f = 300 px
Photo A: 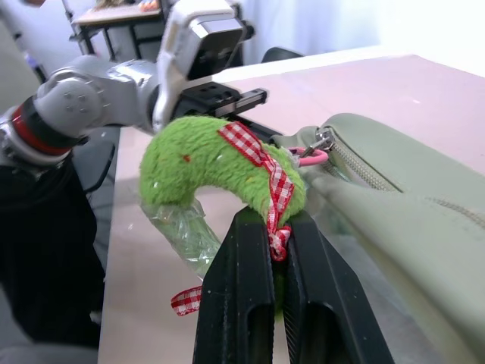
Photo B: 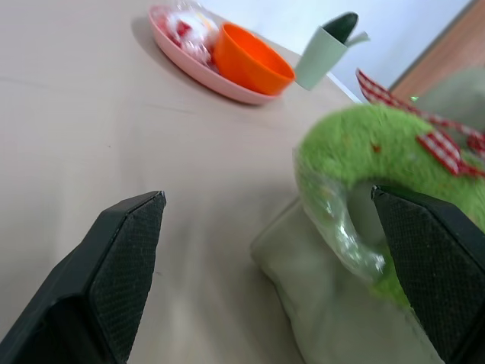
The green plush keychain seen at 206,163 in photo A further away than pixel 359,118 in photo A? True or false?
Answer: false
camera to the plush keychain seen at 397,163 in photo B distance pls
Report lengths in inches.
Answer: 4.1 in
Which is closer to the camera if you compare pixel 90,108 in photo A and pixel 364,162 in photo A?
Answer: pixel 364,162 in photo A
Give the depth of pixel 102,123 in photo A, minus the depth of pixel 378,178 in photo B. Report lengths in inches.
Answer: 5.9 in
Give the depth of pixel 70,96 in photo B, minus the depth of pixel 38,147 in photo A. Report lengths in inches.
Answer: -2.2 in
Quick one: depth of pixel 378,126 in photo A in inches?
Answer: 5.8 in
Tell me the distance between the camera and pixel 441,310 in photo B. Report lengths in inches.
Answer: 2.6 in
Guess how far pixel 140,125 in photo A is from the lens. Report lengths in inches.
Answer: 10.2 in
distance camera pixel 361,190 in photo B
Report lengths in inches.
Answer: 4.4 in
